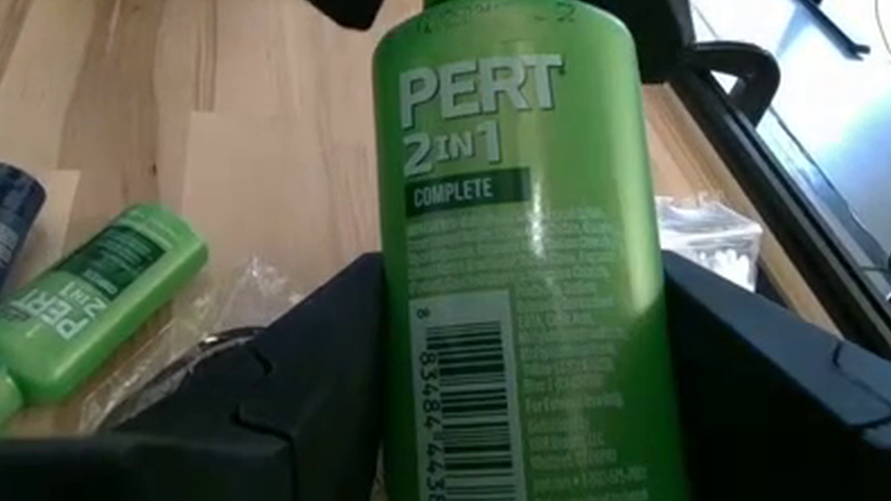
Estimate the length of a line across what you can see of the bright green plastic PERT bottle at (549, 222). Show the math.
Real span ≈ 3.4 cm
Endpoints: (381, 227), (652, 219)
Span in pixels = sqrt((652 - 381)^2 + (227 - 219)^2) = 271 px
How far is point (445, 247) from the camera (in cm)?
8.8
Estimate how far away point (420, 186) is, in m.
0.09
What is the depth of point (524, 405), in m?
0.08
